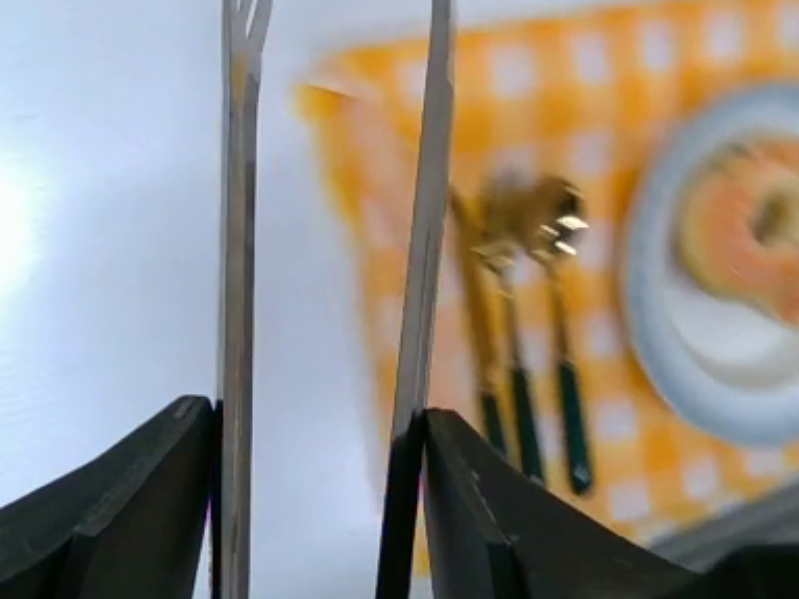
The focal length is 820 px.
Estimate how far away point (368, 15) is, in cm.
41.2
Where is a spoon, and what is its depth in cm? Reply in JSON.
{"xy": [551, 216], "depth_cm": 43.2}
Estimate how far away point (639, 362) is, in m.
0.475
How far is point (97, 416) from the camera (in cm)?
39.0
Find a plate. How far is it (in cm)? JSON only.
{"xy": [760, 382], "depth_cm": 48.6}
